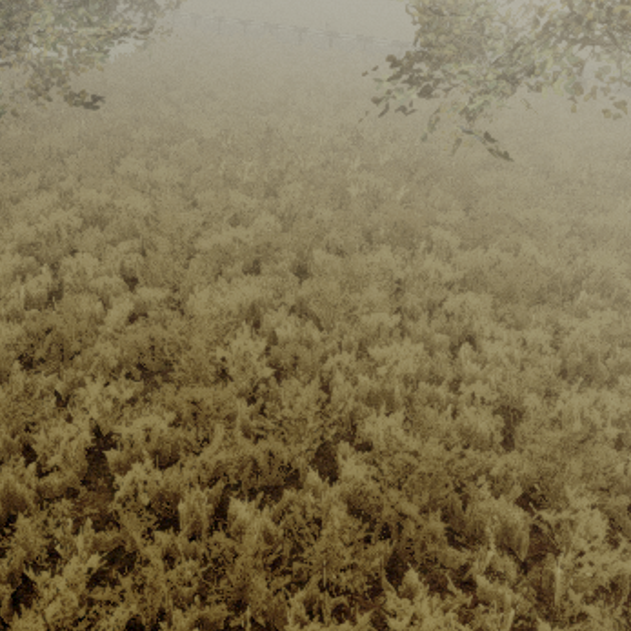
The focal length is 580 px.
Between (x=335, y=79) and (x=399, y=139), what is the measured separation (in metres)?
8.32

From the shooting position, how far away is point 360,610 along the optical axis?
4.37 metres

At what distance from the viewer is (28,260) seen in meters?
7.66

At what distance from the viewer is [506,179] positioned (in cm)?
1163

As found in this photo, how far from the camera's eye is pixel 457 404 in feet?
19.9

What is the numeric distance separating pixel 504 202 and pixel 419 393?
209 inches

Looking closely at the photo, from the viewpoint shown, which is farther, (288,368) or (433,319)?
(433,319)

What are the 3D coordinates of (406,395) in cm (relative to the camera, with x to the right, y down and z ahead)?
(89, 76, 604)

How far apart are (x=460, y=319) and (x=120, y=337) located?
4.03 m

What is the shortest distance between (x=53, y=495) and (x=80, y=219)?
462cm

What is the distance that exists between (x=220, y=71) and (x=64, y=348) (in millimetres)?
16586

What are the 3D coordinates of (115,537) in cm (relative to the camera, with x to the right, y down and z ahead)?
(-150, 161, 450)

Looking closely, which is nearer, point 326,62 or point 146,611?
point 146,611

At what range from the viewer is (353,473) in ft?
16.2

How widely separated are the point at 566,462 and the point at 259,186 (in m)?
7.03

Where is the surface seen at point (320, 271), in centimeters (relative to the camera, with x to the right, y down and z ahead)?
(5, -62, 771)

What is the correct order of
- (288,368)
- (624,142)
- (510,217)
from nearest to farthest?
(288,368) < (510,217) < (624,142)

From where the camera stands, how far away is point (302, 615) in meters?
4.00

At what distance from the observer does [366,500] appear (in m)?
5.01

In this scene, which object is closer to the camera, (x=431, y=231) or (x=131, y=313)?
(x=131, y=313)

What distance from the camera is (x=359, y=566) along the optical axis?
4.25m

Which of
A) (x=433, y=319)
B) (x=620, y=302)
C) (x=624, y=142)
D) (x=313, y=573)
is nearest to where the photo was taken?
(x=313, y=573)

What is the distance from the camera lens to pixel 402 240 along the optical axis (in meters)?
9.15
